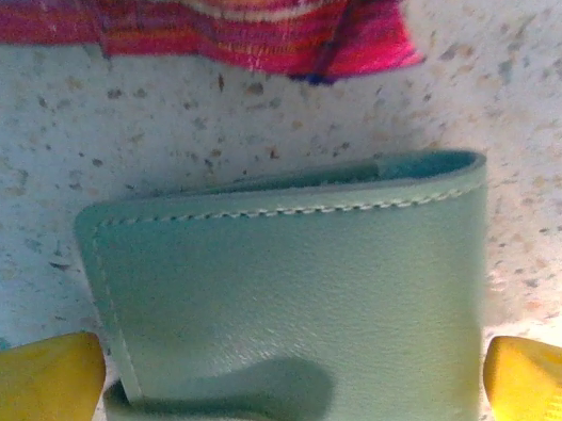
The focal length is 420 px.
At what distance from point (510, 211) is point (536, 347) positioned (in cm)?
2.8

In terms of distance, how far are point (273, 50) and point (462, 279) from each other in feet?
0.165

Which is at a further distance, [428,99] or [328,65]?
[428,99]

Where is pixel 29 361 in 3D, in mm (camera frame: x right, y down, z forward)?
(-47, 28, 78)

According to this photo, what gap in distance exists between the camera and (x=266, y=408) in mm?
77

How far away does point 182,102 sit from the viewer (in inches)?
3.10

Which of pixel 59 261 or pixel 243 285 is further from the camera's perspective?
pixel 59 261

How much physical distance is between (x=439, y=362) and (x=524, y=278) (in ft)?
0.115

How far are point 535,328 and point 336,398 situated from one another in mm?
58

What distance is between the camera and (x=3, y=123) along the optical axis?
0.079 m

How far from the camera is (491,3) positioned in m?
0.074

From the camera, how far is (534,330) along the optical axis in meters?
0.101

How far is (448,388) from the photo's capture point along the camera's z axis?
80 millimetres

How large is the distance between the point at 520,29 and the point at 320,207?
0.171 ft

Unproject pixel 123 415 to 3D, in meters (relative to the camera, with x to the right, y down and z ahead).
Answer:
(-0.030, 0.039, 0.080)

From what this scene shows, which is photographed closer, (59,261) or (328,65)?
(328,65)

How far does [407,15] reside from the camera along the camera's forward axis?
0.244 feet

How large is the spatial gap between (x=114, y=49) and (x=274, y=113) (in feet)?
0.102

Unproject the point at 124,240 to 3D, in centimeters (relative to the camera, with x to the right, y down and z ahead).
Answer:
(-2.6, 0.5, 6.9)

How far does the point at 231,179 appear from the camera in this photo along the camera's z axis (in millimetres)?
85

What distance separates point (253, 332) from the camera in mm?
73
